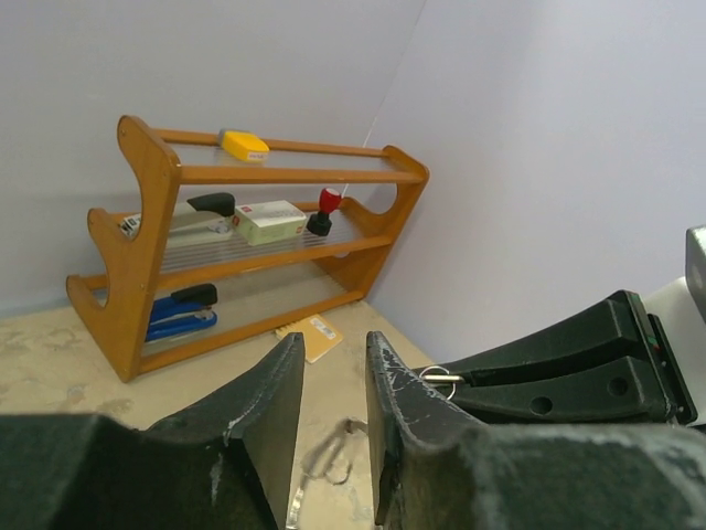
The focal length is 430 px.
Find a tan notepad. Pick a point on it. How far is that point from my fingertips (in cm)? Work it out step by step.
Where the fingertips would meet: at (334, 341), depth ≈ 14.8 cm
Tan notepad: at (322, 336), depth ≈ 74.8 cm
Forward = object depth − fingertip depth = 74.8 − 14.8 = 60.0 cm
Right of the fingertips ≈ -5.4 cm
Down from the fingertips ≈ 9.2 cm
Distance = √(forward² + right² + down²) = √(60.0² + (-5.4)² + 9.2²) = 60.9 cm
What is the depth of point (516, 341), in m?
0.214
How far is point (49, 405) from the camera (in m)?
0.470
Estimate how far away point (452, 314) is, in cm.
83.9
